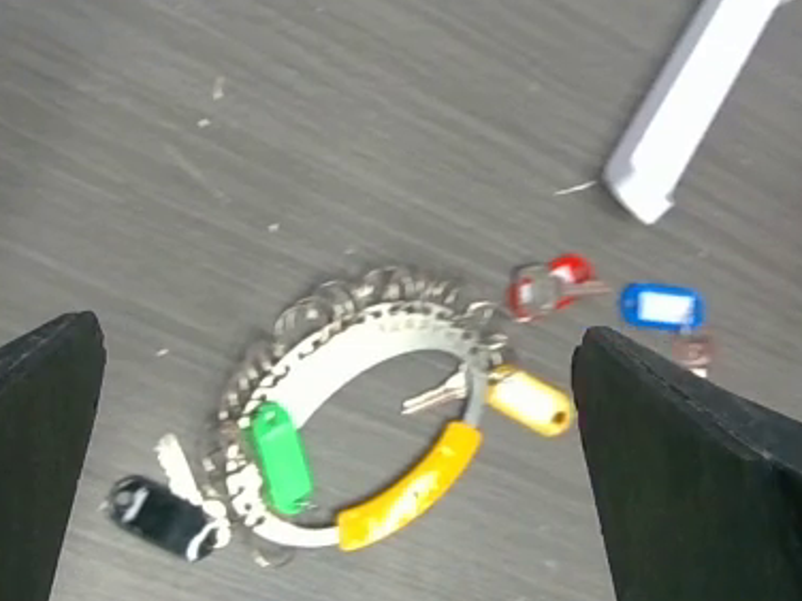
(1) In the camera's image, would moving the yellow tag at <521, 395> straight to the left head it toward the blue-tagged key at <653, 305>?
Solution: No
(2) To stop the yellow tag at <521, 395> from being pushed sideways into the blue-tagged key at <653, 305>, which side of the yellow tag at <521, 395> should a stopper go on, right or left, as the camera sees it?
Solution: Right
